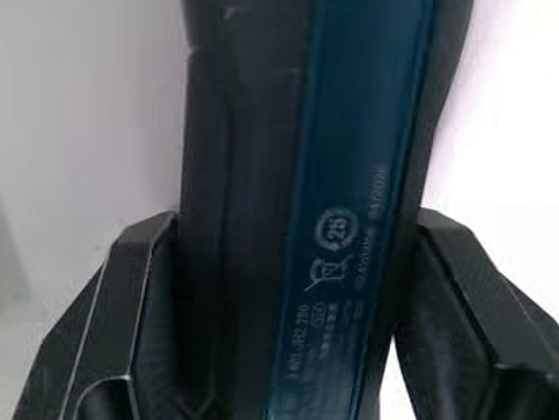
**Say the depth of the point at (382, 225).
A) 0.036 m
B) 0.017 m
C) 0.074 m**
C

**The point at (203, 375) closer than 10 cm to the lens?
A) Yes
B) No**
A

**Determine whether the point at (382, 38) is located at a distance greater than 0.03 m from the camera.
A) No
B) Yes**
B

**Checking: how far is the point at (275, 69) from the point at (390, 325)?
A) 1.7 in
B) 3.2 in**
A

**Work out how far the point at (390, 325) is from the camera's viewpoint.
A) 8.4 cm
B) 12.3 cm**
A

